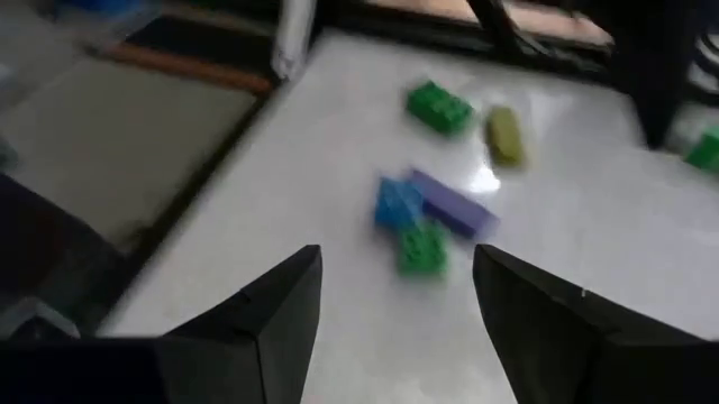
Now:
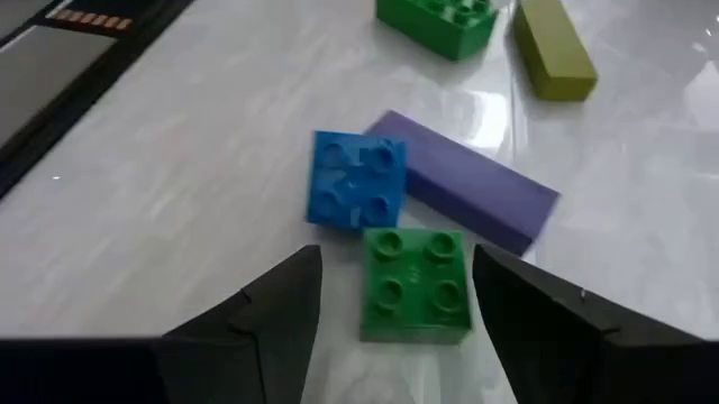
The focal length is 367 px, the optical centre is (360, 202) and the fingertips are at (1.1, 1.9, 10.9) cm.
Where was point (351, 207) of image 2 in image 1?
[394, 215]
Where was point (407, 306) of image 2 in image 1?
[420, 261]
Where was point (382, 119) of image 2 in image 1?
[413, 175]
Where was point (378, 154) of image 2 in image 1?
[408, 189]
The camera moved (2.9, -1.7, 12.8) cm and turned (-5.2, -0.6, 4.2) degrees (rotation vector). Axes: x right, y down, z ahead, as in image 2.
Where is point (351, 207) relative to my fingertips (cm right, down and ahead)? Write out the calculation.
In image 1: (394, 215)
Lens distortion: small
With the camera's turn undone = (394, 215) rotated by (5.2, 0.6, -4.2) degrees = (398, 179)
Shift in x = 398 − 351 = 47 px
Pixels from centre = 398 − 360 = 38 px
Depth = (focal length × move right − pixels from centre × move ahead) / shift = (367 × 2.9 − 38 × 12.8) / 47 = (1064.3 − 486.4) / 47 = 577.9 / 47 = 12.3 cm
Right of the camera = (x − centre x) × depth / focal length = (351 − 360) × 12.3 / 367 = -0.3 cm
Down from the camera = (y − centre y) × depth / focal length = (207 − 202) × 12.3 / 367 = 0.2 cm
From the fingertips = (right, down, depth) − fingertips = (-0.3, 0.2, 12.3) − (1.1, 1.9, 10.9) = (-1.4, -1.7, 1.4) cm
Is that point where the fingertips would close? no
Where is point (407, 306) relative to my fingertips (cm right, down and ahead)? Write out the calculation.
In image 1: (420, 261)
Lens distortion: small
With the camera's turn undone = (420, 261) rotated by (5.2, 0.6, -4.2) degrees = (426, 223)
Shift in y = 223 − 306 = -83 px
Pixels from centre = 223 − 202 = 21 px
Depth = (focal length × move down − pixels from centre × move ahead) / shift = (367 × (-1.7) − 21 × 12.8) / (-83) = (-623.9 − 268.8) / (-83) = -892.7 / (-83) = 10.8 cm
Right of the camera = (x − centre x) × depth / focal length = (407 − 360) × 10.8 / 367 = 1.4 cm
Down from the camera = (y − centre y) × depth / focal length = (306 − 202) × 10.8 / 367 = 3.1 cm
From the fingertips = (right, down, depth) − fingertips = (1.4, 3.1, 10.8) − (1.1, 1.9, 10.9) = (0.3, 1.2, -0.1) cm
Is that point where the fingertips would close? maybe
